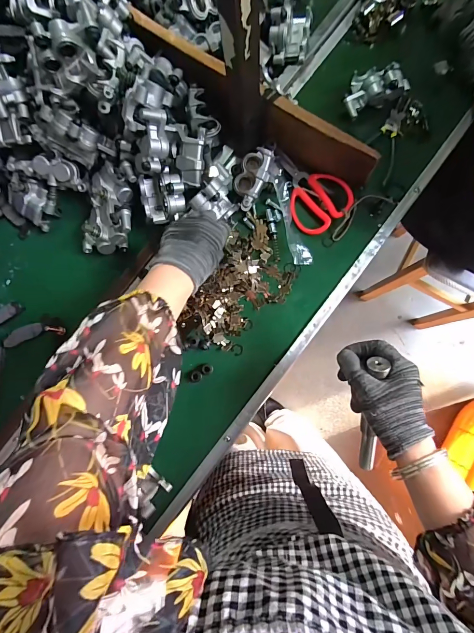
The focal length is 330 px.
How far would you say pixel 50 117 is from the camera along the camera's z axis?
0.48 m

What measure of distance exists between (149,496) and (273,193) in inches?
19.61

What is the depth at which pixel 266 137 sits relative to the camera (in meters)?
0.52

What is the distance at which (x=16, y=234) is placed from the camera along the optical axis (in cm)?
56.9

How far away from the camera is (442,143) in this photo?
0.53 metres

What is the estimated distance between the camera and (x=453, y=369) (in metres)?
1.24

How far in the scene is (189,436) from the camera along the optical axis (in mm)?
499

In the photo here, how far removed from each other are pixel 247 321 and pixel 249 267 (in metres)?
0.09

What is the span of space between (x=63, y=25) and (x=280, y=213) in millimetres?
376

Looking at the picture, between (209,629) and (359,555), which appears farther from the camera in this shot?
(359,555)

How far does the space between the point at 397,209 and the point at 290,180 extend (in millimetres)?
177

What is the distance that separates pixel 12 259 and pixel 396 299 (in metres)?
1.14

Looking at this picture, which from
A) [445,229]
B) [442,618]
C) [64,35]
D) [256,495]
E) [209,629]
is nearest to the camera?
[209,629]

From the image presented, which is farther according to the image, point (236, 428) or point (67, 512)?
point (236, 428)

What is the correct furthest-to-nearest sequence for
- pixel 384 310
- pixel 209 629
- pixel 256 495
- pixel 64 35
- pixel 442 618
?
pixel 384 310 > pixel 256 495 > pixel 64 35 > pixel 442 618 > pixel 209 629

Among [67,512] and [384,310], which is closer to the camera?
[67,512]

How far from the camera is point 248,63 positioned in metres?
0.39

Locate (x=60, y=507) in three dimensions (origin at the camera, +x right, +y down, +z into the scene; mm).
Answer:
(-99, 106, 182)

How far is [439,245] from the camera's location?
2.277ft

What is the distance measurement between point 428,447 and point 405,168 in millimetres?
432

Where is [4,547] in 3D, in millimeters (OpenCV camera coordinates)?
(-115, 114, 161)

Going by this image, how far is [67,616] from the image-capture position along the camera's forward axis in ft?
0.41

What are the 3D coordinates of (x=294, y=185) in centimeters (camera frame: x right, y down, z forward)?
(9.5, -21.5, 53.7)
